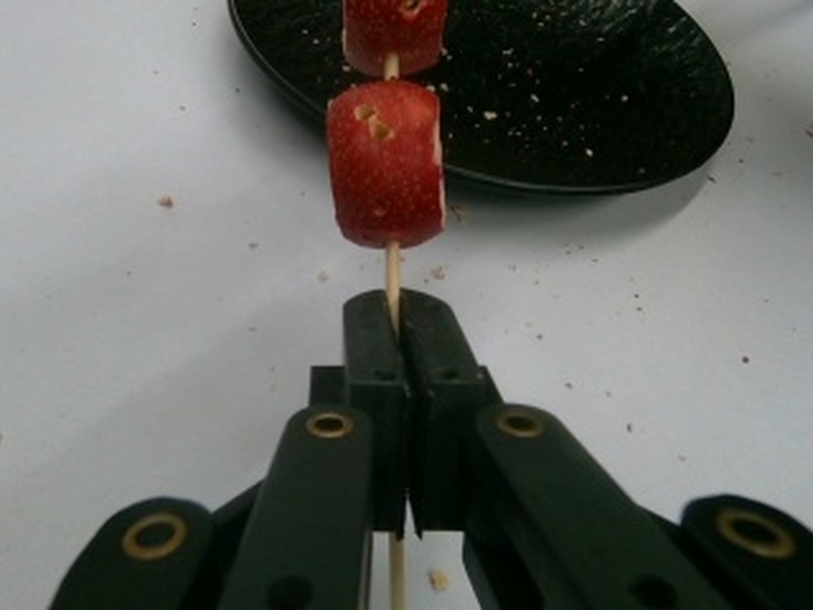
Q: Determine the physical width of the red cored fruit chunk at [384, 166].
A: 18 mm.
